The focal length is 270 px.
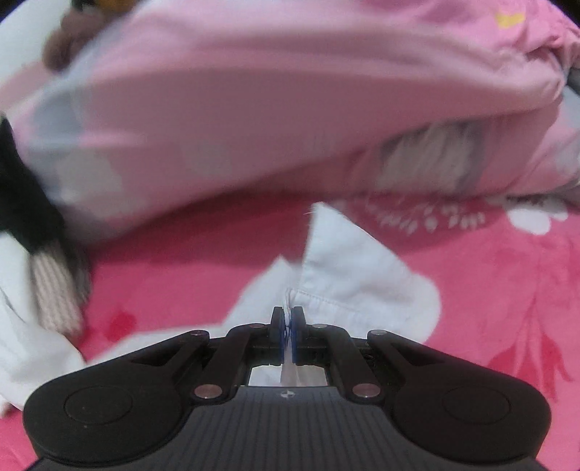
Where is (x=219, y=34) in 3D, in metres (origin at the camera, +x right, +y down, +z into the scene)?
(-0.048, -0.147, 0.137)

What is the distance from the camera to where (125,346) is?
0.793 feet

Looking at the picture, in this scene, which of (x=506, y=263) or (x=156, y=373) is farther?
(x=506, y=263)

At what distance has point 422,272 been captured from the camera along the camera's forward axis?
0.827ft

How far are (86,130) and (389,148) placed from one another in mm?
340

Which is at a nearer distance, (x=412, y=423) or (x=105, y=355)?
(x=412, y=423)

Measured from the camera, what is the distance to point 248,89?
0.19 m

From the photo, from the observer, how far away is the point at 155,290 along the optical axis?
292mm

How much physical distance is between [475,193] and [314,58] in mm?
288

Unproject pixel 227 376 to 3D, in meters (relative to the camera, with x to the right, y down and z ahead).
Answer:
(-0.017, 0.035, 0.069)

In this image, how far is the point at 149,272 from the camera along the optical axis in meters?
0.31

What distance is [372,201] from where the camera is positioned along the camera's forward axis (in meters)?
0.33

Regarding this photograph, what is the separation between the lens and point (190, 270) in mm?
303

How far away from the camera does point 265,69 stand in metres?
0.17

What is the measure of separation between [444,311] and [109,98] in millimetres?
365

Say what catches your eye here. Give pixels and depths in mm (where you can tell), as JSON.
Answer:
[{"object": "pink blanket", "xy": [488, 289], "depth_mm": 222}, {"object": "white shirt", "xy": [355, 275]}]

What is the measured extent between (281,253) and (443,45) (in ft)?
0.85

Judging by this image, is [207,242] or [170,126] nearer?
[170,126]
